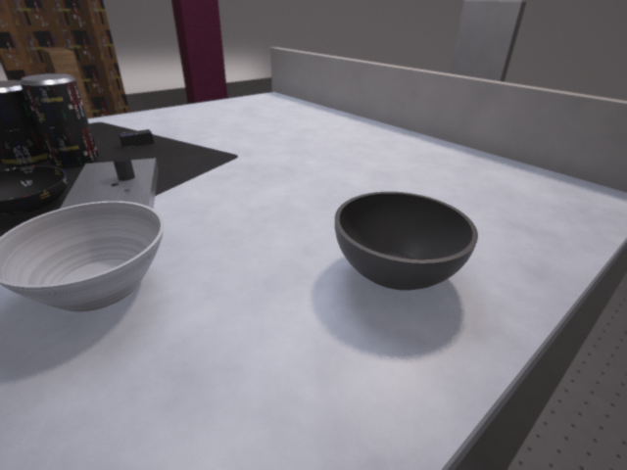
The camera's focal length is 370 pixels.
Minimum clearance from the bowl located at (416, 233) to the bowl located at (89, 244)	14.7 centimeters
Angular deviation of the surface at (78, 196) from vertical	90°
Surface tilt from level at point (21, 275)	59°
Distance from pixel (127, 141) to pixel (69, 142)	10.4 centimeters
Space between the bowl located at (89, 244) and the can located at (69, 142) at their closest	24.7 centimeters
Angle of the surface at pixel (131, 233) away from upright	31°
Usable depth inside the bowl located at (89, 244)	4.8 centimeters
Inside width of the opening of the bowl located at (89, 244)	12.3 centimeters
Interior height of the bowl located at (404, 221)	5.2 centimeters
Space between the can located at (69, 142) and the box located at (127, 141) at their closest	4.4 centimeters
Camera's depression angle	32°
